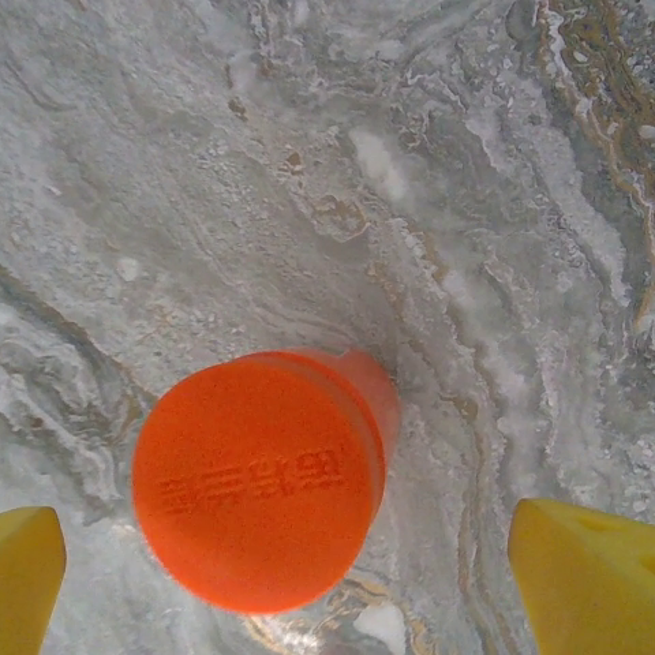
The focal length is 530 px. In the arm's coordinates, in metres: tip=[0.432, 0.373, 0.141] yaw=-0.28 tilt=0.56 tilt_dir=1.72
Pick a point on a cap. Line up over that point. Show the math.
Cap: at (258, 478)
Where the gripper would land: (297, 516)
Gap right in the image ≈ -0.008 m
Gap up in the image ≈ 0.007 m
Image right, in the arm's axes = (cos(yaw), sin(yaw)) = (cos(-0.28), sin(-0.28)) = (0.961, -0.276)
Image up, in the arm's axes = (-sin(yaw), cos(yaw)) = (0.276, 0.961)
Move = gap right × image right + gap up × image up = -0.008 × (0.961, -0.276) + 0.007 × (0.276, 0.961) = (-0.006, 0.009) m
New position = tip + move = (0.432, 0.373) + (-0.006, 0.009) = (0.426, 0.382) m
Distance to move = √((-0.006)² + 0.009²) = 0.011 m
Lined up already (within 0.02 m)? 0.011 < 0.02, so yes
